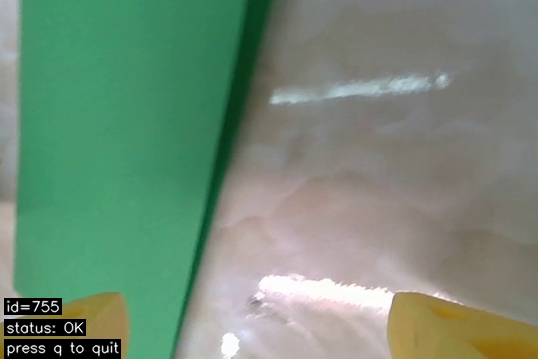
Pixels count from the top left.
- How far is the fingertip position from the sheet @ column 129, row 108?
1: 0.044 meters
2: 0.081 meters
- 2: 0.081 meters
